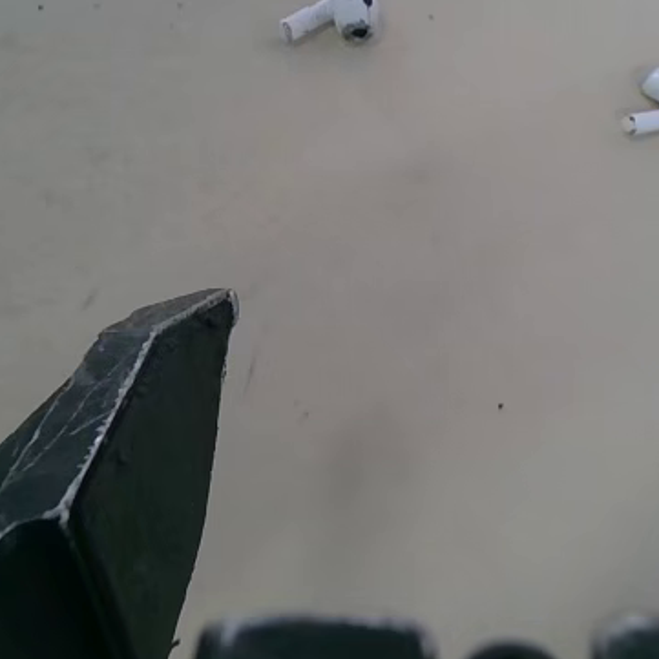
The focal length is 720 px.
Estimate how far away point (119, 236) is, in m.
0.16
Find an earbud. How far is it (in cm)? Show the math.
Position in the image: (349, 4)
Opposite edges: (300, 10), (379, 12)
Span in pixels = sqrt((379 - 300)^2 + (12 - 10)^2) = 79 px
Physical span ≈ 2.2 cm
Distance from the camera = focal length * physical span / span in pixels = 720 * 2.2 / 79 = 20.1 cm
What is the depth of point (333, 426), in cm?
13.7
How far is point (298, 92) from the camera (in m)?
0.19
